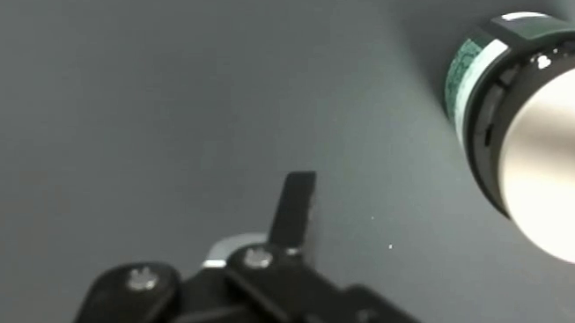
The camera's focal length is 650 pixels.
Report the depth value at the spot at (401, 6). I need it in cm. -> 26.3 cm
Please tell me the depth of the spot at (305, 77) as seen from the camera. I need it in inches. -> 10.9 in
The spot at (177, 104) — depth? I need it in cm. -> 29.0 cm
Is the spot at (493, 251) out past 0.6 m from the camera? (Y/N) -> N
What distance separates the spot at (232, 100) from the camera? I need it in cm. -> 28.6 cm
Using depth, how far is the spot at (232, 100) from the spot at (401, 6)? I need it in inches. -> 3.3 in
